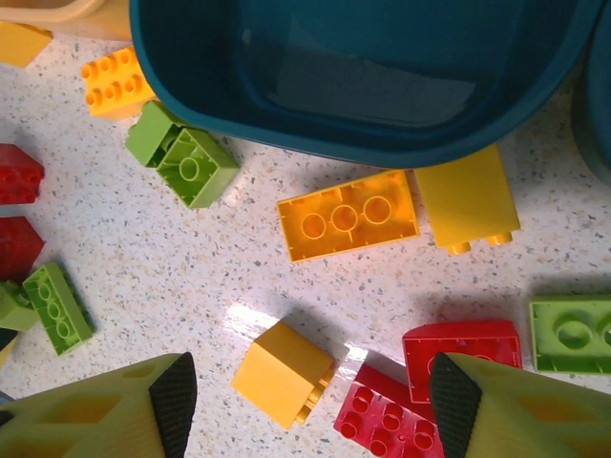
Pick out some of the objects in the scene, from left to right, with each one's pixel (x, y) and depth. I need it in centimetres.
- yellow toy block: [20, 44]; 25.4 cm
- red toy block: [20, 245]; 27.6 cm
- red toy block: [21, 176]; 26.6 cm
- green toy block: [48, 289]; 28.2 cm
- yellow toy block: [116, 87]; 21.7 cm
- green toy block: [149, 139]; 19.9 cm
- green toy block: [195, 166]; 20.9 cm
- yellow toy block: [282, 372]; 18.6 cm
- yellow toy block: [378, 209]; 17.1 cm
- red toy block: [378, 413]; 18.3 cm
- blue plastic bin: [384, 83]; 17.8 cm
- yellow toy block: [467, 199]; 14.5 cm
- red toy block: [497, 341]; 15.6 cm
- green toy block: [571, 334]; 15.6 cm

